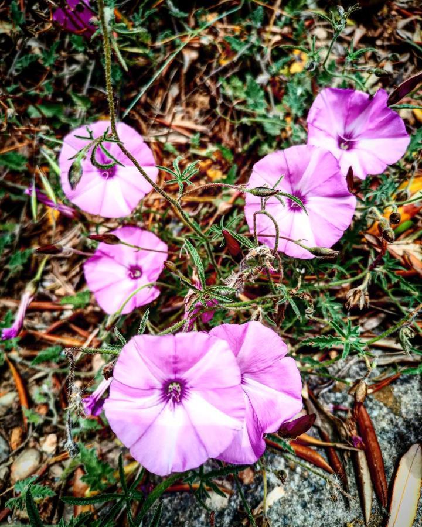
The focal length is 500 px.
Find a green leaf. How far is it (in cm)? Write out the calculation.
Position in the image: (90, 499)
Edges: (61, 500), (121, 496)
Apparent span = √((121 - 61)² + (500 - 496)²) = 60 px
Actual span ≈ 1.8 cm
Distance from the camera = focal length × actual span / apparent span = 500 × 1.8 / 60 = 15.0 cm
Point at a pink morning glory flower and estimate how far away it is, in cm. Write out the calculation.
Position in the image: (176, 399)
Edges: (150, 471), (201, 331)
Apparent span = √((201 - 150)² + (471 - 331)²) = 149 px
Actual span ≈ 4.1 cm
Distance from the camera = focal length × actual span / apparent span = 500 × 4.1 / 149 = 13.8 cm
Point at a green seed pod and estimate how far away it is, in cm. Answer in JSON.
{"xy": [323, 252], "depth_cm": 15.0}
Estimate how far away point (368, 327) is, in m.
0.190
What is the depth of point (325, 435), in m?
0.179
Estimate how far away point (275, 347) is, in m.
0.146
